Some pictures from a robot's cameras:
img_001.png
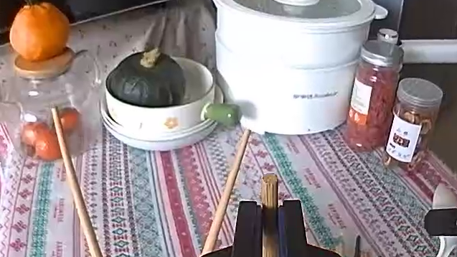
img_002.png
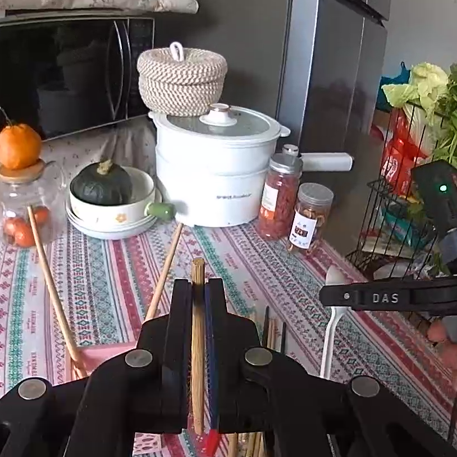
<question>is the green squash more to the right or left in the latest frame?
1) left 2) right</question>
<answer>1)</answer>
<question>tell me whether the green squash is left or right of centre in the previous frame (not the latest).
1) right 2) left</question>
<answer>2)</answer>
